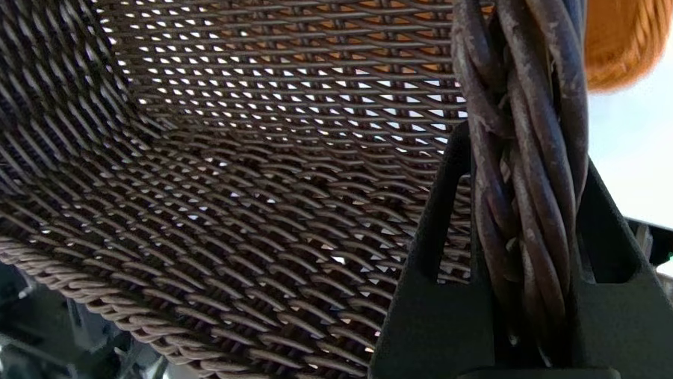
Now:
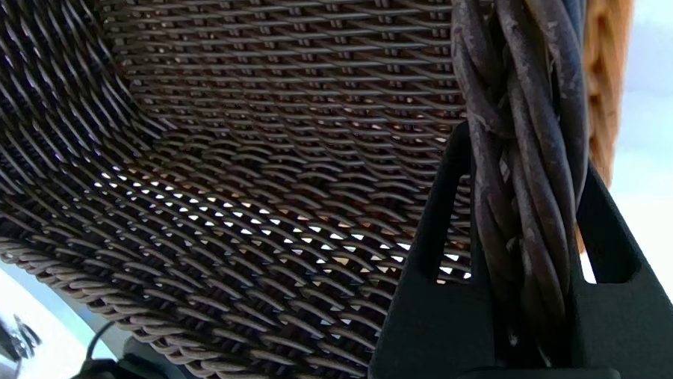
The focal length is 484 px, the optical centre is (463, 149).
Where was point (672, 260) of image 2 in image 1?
out of view
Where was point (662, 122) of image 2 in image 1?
out of view
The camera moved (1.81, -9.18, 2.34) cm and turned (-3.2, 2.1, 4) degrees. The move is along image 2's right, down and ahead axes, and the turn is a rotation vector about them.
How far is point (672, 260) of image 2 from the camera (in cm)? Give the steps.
In image 1: out of view, so can't triangulate
Depth by eye ≈ 33.3 cm
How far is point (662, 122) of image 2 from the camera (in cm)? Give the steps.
In image 1: out of view, so can't triangulate
Depth by eye ≈ 29.5 cm
